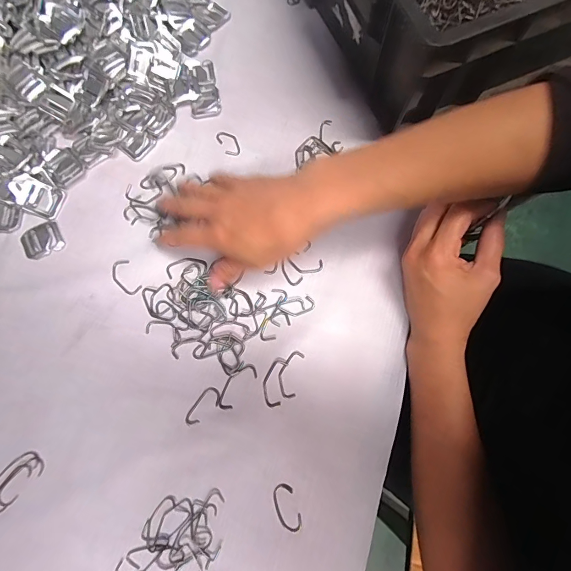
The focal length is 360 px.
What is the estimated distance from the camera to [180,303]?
12.82 inches

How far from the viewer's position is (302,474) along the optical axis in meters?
0.294

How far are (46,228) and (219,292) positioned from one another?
17.4 cm

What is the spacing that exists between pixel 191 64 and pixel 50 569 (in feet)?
1.552

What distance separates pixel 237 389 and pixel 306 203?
16.8cm

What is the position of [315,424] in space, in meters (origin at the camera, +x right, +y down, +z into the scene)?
(0.025, 0.117, 0.303)

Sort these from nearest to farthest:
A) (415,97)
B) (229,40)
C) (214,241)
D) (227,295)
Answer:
(214,241)
(227,295)
(415,97)
(229,40)

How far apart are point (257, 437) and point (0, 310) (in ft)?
0.828

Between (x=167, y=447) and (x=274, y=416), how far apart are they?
0.092 metres

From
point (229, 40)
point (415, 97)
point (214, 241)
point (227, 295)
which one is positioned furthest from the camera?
point (229, 40)

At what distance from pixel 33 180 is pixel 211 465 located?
1.009 ft

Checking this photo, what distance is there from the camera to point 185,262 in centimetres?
33.5

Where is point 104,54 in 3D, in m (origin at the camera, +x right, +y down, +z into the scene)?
(-0.181, -0.231, 0.361)

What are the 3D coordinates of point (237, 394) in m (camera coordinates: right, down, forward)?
(-0.041, 0.093, 0.307)

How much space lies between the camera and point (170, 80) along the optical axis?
37.4 cm

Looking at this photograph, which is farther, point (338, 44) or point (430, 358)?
point (338, 44)

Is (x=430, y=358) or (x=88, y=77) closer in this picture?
(x=430, y=358)

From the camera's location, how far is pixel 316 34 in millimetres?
402

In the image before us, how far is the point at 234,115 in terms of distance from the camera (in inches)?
14.75

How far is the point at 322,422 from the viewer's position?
0.995 ft

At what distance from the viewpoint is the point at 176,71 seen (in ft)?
1.241

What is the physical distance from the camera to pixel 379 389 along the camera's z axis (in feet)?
1.024

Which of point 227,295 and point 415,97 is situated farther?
point 415,97
